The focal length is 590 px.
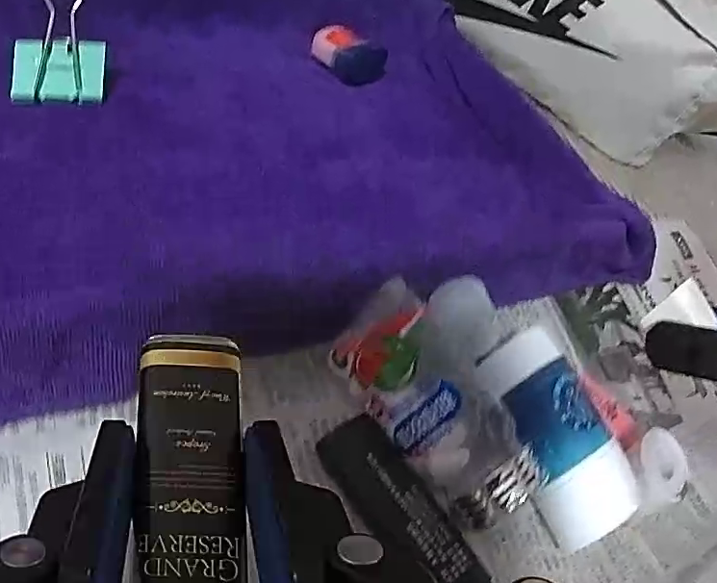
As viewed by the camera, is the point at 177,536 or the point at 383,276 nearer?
the point at 177,536

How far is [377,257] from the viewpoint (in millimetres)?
189

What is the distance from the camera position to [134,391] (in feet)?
0.533

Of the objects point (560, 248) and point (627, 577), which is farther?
point (560, 248)

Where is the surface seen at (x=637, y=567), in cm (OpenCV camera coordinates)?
(11.9, 10.5, 20.0)

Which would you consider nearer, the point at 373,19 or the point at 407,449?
the point at 407,449

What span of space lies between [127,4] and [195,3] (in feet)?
0.125

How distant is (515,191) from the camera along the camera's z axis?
310 mm

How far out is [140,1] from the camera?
10.45 inches

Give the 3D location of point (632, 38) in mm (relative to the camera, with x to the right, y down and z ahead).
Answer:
(199, -164, 348)

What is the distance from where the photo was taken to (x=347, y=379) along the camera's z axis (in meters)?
0.194

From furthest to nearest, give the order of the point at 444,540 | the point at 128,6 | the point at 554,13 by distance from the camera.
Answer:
the point at 554,13 → the point at 128,6 → the point at 444,540

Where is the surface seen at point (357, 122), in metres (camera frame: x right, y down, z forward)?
(0.002, -0.085, 0.293)

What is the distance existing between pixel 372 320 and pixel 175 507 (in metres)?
0.095

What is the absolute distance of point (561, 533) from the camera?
0.181 m

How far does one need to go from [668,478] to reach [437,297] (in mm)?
117

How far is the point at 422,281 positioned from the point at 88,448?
0.120m

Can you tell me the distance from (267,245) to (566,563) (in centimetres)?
16.3

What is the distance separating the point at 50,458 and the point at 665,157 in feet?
1.717

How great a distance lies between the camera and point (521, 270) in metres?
0.237

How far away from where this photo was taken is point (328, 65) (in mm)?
310

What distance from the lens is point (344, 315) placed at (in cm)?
19.3

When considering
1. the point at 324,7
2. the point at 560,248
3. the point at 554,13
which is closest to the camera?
the point at 560,248
